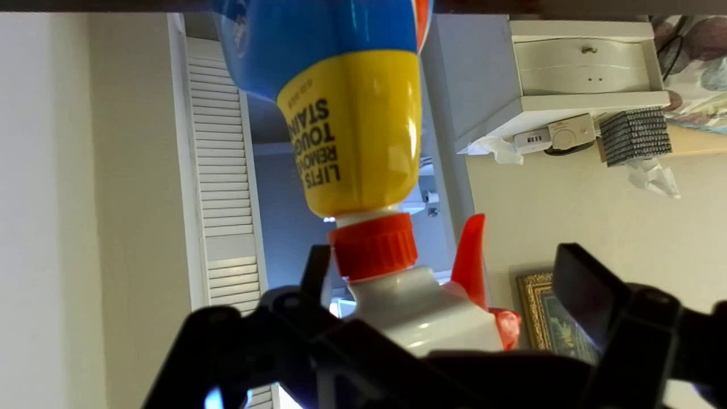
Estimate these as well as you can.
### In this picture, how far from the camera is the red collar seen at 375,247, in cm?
Estimated at 17.6 centimeters.

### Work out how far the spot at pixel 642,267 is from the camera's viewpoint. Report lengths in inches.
It's roughly 52.5 inches from the lens.

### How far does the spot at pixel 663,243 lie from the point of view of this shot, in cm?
136.3 centimeters or so.

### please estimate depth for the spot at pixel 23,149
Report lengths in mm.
The camera is 810 millimeters from the spot at pixel 23,149.

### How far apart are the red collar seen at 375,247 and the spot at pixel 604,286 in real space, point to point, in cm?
Just about 8.5 centimeters.

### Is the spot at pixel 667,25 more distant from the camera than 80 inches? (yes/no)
No.

